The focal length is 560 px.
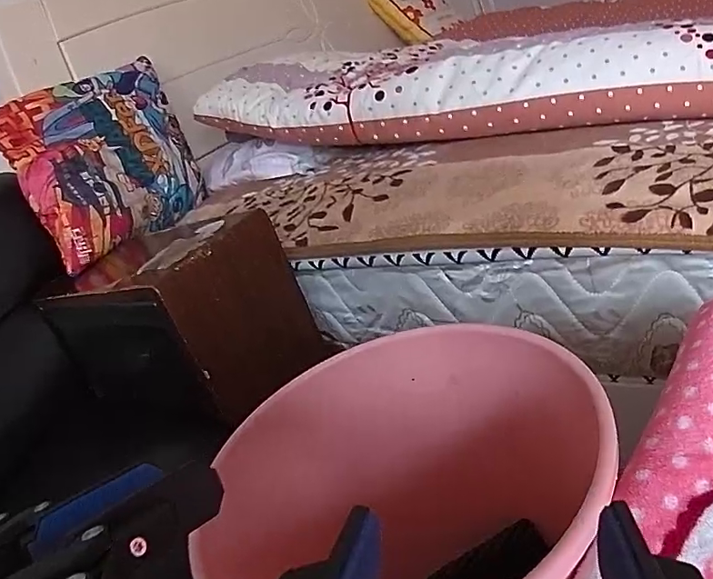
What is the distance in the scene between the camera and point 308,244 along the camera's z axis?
72.0 centimetres

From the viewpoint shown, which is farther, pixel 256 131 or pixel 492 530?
pixel 256 131

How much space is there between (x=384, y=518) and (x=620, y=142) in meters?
0.492

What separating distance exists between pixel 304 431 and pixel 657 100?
1.890 ft

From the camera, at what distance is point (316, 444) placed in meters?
0.358

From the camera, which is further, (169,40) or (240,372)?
(169,40)

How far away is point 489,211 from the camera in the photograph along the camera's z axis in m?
0.583

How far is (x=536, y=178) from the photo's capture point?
58.7cm

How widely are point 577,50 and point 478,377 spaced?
1.779ft

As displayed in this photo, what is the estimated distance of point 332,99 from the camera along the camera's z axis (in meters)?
0.896

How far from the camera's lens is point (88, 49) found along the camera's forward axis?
104.9 cm

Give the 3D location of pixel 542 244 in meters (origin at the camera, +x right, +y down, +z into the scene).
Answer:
(0.180, -0.046, 0.529)

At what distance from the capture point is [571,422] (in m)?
0.265

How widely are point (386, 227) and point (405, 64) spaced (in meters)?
0.362

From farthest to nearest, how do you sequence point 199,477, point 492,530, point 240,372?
point 240,372, point 492,530, point 199,477

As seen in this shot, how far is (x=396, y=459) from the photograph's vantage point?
14.85 inches

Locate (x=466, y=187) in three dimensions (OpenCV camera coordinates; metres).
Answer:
(0.124, -0.120, 0.640)

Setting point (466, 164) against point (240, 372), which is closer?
point (240, 372)

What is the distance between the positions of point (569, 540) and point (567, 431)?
10.3cm

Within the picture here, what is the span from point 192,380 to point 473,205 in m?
0.373

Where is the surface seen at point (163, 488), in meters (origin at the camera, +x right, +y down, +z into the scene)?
(-0.060, 0.056, 0.154)

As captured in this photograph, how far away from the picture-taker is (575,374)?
0.859 ft

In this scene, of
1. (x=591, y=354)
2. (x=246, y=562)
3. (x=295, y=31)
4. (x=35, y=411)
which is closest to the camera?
(x=246, y=562)
